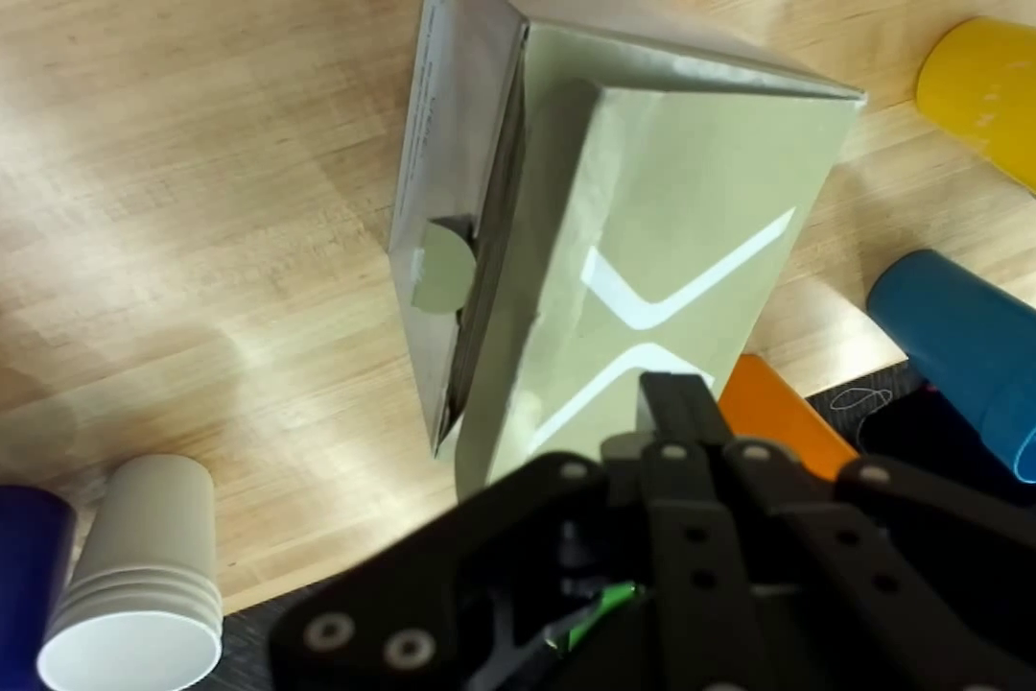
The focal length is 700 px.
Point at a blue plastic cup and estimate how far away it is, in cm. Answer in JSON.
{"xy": [1000, 361], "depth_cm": 41.5}
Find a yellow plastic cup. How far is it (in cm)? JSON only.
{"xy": [1029, 119], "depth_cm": 33.7}
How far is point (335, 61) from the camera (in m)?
0.314
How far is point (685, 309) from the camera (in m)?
0.230
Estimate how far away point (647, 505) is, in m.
0.105
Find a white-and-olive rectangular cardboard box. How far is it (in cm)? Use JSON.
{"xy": [683, 192], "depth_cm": 19.7}
